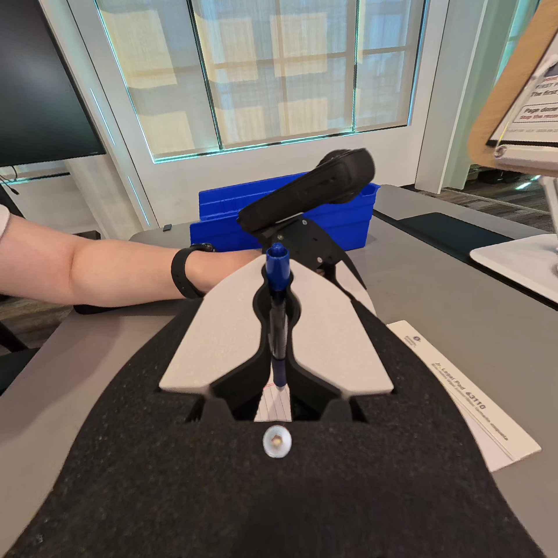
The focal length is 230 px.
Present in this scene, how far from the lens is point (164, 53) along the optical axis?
2072 mm

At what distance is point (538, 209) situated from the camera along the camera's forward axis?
220.2 cm

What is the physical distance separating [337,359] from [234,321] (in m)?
0.04

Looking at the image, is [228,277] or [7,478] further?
[7,478]

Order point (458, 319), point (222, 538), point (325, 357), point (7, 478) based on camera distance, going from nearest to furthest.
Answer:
point (222, 538) < point (325, 357) < point (7, 478) < point (458, 319)

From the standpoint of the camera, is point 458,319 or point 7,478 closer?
point 7,478

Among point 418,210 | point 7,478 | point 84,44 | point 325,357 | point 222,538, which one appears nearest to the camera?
point 222,538

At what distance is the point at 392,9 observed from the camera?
2294 mm

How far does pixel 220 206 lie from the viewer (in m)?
0.50

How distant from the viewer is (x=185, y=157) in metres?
2.46

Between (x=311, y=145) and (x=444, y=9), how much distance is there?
68.65 inches

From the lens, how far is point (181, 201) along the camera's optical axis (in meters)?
2.64

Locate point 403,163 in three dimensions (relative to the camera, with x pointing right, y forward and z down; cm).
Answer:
(160.2, 301.3, -149.0)

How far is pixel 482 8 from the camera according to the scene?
6.738 ft

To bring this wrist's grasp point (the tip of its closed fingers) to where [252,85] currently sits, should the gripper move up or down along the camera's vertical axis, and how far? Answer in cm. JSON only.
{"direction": "up", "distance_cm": 191.1}

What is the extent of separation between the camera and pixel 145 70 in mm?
2093

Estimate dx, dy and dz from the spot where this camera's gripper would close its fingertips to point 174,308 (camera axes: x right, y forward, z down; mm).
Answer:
(-144, 182, 52)

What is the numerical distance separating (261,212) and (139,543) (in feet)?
0.62

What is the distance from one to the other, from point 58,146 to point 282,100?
2087 millimetres

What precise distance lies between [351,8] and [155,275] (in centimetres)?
331.3

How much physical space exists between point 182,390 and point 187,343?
0.63 inches

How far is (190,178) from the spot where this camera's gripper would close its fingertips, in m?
2.81

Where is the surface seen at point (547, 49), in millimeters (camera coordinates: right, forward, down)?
(281, 245, -240)

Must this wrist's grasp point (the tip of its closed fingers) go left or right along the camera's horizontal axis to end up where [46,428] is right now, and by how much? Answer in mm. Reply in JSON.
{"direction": "left", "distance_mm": 200}

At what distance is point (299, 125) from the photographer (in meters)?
2.59

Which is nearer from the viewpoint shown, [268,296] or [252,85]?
[268,296]

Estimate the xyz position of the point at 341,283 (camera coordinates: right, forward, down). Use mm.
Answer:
(59, 221, 4)
